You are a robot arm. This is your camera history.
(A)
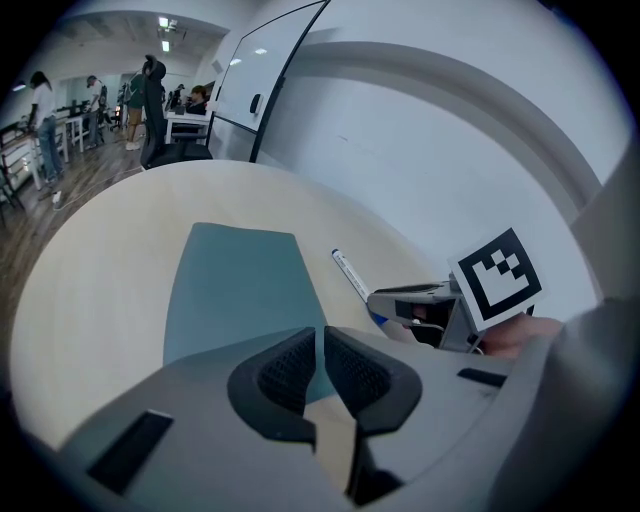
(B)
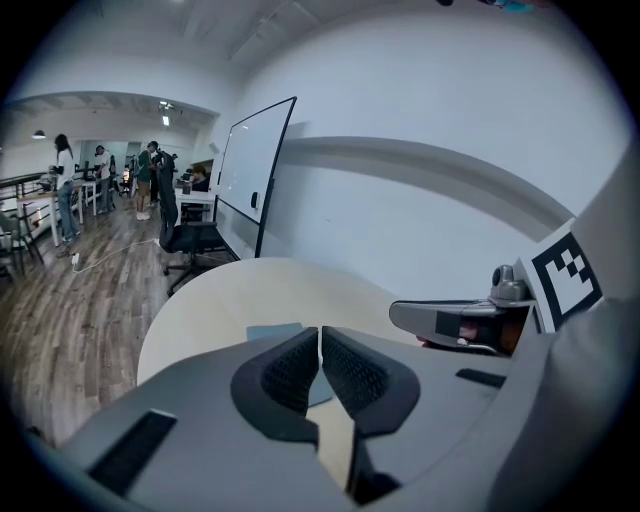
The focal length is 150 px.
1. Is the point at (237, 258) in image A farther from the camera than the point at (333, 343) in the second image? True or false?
True.
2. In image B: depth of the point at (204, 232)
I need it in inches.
52.1 inches.
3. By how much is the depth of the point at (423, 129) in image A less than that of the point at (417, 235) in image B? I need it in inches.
9.4 inches.
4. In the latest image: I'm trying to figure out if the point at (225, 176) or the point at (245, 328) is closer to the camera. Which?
The point at (245, 328).
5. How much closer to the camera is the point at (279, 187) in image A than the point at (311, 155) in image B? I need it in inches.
26.6 inches.
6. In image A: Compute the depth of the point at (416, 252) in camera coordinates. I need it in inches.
22.3 inches.
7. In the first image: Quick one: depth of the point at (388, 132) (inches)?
22.4 inches.
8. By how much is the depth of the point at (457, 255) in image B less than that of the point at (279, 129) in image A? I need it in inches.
14.9 inches.
